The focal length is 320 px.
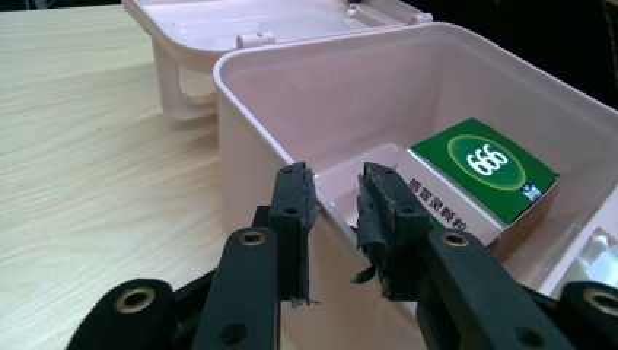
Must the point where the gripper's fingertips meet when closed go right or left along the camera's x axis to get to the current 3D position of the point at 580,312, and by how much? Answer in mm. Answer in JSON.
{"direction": "right", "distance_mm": 38}

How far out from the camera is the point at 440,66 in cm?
26.8

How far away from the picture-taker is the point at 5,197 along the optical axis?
21.7 centimetres

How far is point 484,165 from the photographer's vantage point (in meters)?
0.21

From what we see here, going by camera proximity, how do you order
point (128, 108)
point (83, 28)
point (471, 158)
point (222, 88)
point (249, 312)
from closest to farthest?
point (249, 312) < point (222, 88) < point (471, 158) < point (128, 108) < point (83, 28)

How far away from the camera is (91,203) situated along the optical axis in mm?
227

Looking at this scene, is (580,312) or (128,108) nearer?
(580,312)

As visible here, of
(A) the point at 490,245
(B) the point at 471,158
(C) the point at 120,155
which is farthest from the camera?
(C) the point at 120,155

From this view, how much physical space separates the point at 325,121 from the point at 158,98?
18.6 cm

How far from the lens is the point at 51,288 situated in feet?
0.61

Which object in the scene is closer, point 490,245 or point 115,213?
point 490,245

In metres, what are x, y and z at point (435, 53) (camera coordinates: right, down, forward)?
(0.105, -0.101, 0.261)

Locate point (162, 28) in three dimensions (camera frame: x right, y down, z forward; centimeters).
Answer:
(-8.6, -8.6, 18.5)

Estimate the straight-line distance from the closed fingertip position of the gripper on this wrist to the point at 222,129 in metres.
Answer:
0.07

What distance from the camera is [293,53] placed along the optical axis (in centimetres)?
17.7

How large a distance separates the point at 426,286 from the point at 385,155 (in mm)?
252

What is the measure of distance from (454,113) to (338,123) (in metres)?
0.11

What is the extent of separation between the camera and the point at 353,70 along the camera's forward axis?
0.719 feet

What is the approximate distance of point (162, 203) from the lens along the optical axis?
239mm

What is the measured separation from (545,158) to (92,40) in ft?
1.54

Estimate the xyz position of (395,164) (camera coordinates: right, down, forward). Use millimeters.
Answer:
(86, -11, 315)

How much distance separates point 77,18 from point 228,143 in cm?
38.2

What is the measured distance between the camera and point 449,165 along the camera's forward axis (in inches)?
8.18

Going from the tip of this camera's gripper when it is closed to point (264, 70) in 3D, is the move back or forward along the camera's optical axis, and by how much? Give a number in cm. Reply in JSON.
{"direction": "forward", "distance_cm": 5.8}

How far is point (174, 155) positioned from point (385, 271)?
241mm

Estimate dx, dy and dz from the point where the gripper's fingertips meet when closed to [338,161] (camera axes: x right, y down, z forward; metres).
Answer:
(0.017, -0.020, 0.176)

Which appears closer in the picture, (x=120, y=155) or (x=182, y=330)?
(x=182, y=330)
